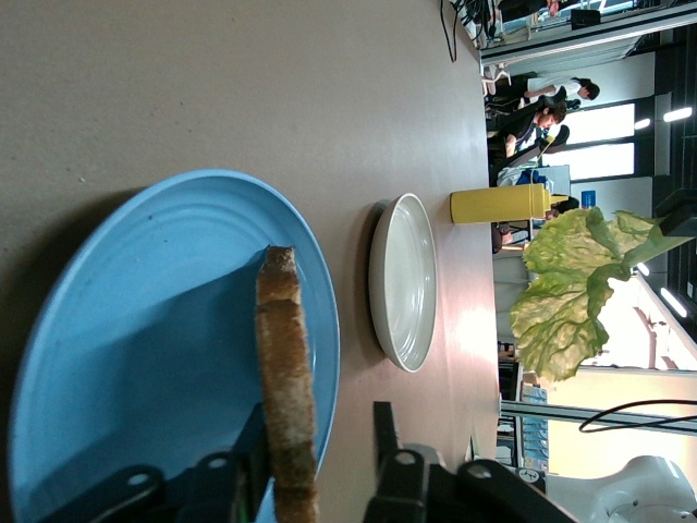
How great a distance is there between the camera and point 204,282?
205mm

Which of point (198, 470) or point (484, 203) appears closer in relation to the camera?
point (198, 470)

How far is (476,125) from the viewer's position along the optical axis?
122.5 centimetres

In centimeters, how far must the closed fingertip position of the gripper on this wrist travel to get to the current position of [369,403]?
27.0

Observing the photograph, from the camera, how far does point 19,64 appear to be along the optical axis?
14.5cm

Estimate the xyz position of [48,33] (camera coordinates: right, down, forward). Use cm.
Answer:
(-11.2, -8.6, 15.4)

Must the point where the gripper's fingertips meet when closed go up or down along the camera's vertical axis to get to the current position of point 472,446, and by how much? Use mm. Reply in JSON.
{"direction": "down", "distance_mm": 353}

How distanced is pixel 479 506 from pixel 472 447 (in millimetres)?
972

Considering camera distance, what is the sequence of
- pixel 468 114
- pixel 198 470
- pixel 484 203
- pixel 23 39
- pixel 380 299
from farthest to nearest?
pixel 468 114
pixel 484 203
pixel 380 299
pixel 23 39
pixel 198 470

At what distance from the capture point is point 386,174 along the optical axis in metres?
0.48

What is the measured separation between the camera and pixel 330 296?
291 millimetres

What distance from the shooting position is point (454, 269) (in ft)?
2.76

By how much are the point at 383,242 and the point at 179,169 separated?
238 mm

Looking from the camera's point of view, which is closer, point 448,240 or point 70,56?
point 70,56

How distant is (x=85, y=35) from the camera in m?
0.17

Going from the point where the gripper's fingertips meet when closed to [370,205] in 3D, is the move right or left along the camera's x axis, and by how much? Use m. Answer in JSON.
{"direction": "right", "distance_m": 0.030}

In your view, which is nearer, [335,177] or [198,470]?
[198,470]

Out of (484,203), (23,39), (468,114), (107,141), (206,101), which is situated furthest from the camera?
(468,114)

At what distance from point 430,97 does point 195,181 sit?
60.8cm

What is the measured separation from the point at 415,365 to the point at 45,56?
0.44 metres

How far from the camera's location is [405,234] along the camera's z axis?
1.705 ft

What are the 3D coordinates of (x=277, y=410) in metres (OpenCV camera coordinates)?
(-0.023, 0.044, 0.130)

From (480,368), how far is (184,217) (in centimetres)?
108.7

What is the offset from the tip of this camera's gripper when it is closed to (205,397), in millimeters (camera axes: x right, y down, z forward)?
(-60, 1, 38)

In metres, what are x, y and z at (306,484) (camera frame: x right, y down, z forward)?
(-0.014, 0.069, 0.132)

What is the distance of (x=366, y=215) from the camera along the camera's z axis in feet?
1.41

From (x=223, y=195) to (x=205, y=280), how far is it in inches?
1.75
